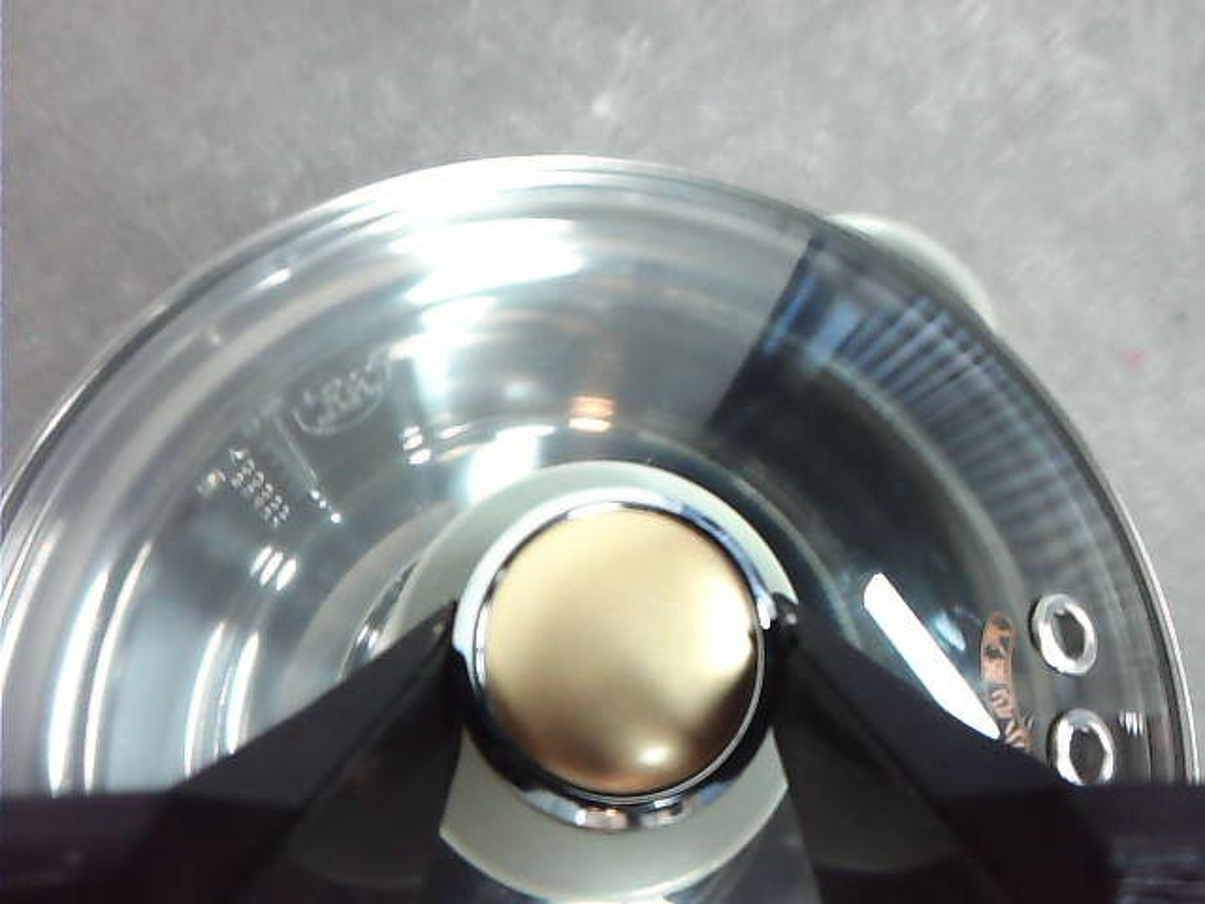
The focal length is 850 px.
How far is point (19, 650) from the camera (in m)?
0.169
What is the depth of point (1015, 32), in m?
0.458
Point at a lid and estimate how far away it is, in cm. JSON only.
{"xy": [420, 358], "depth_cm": 22.2}
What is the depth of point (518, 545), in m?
0.131
